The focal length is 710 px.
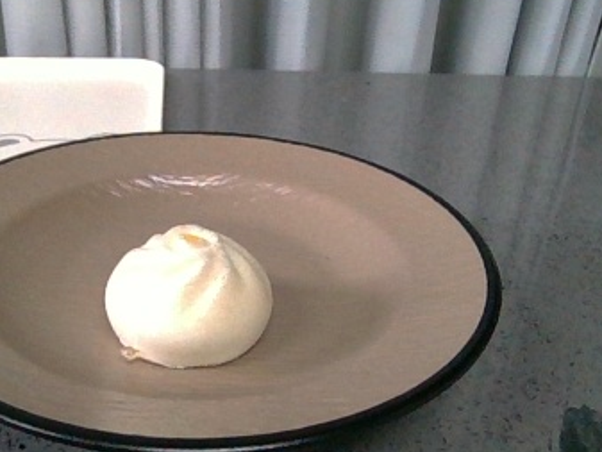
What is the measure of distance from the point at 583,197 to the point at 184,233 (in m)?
0.303

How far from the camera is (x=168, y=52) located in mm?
669

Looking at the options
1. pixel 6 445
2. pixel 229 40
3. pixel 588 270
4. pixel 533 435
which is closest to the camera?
pixel 6 445

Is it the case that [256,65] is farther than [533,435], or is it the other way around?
[256,65]

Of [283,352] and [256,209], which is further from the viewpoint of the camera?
[256,209]

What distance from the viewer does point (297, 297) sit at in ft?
0.986

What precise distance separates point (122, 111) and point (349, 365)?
36.8 centimetres

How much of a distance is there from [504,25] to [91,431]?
62.3cm

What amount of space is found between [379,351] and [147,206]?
0.489 ft

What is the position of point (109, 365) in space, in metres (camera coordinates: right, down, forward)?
(-0.070, 0.051, 0.253)

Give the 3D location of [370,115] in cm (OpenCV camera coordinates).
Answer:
(5.4, -8.8, 59.0)

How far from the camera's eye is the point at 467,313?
0.244 meters

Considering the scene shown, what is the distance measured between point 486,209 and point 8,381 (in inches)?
12.23

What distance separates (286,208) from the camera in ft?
1.115

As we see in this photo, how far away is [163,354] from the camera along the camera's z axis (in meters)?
0.246

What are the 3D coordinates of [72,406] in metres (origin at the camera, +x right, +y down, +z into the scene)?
(-0.064, 0.051, 0.192)

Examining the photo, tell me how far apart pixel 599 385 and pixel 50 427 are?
21.5cm

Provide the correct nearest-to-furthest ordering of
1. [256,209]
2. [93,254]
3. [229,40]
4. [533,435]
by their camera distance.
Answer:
[533,435] → [93,254] → [256,209] → [229,40]

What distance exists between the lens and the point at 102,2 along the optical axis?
25.49 inches

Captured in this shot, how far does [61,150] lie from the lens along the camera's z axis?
33.2 centimetres

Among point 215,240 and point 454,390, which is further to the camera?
point 454,390

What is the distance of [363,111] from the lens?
1.947 feet

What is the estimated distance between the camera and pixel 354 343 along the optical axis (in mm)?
261
